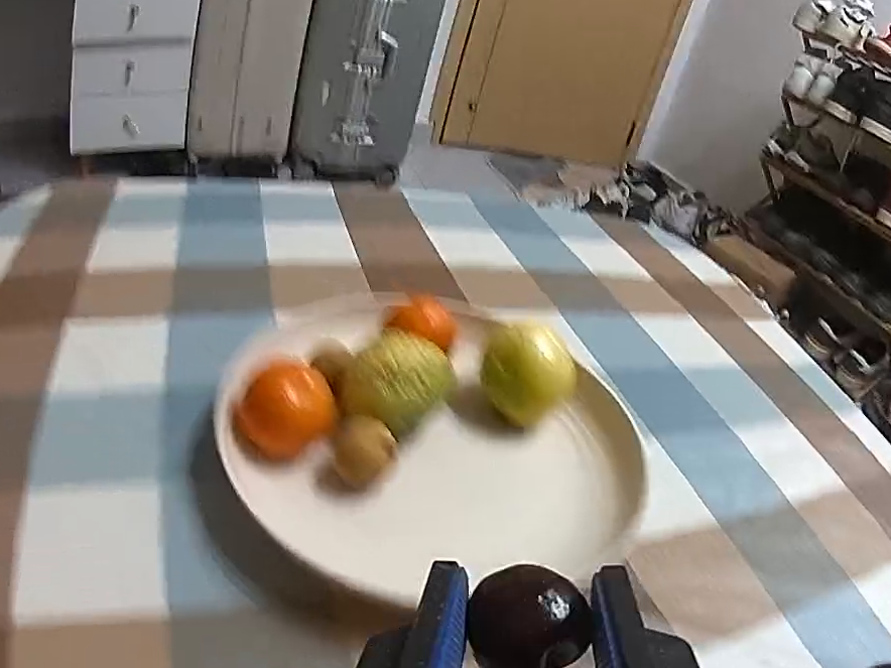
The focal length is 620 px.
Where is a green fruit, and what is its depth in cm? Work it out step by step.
Location: (395, 378)
Edge pixels: (360, 415), (434, 345)
Apparent size = sqrt((434 - 360)^2 + (415 - 345)^2) = 102 px
Real size: about 4.6 cm
Distance from the camera = focal length * real size / apparent size = 620 * 4.6 / 102 = 28.0 cm
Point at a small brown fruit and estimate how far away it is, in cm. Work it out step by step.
Location: (362, 450)
Edge pixels: (337, 473), (384, 425)
Apparent size = sqrt((384 - 337)^2 + (473 - 425)^2) = 67 px
Real size: about 2.8 cm
Distance from the camera = focal length * real size / apparent size = 620 * 2.8 / 67 = 25.9 cm
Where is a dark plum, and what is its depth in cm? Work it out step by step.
Location: (530, 624)
Edge pixels: (474, 654), (577, 588)
Apparent size = sqrt((577 - 474)^2 + (654 - 588)^2) = 122 px
Real size: about 2.5 cm
Distance from the camera = focal length * real size / apparent size = 620 * 2.5 / 122 = 12.7 cm
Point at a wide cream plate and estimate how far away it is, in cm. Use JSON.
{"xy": [480, 492], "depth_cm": 28.0}
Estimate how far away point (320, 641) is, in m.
0.204
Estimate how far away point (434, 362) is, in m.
0.276
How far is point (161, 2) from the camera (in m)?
1.081
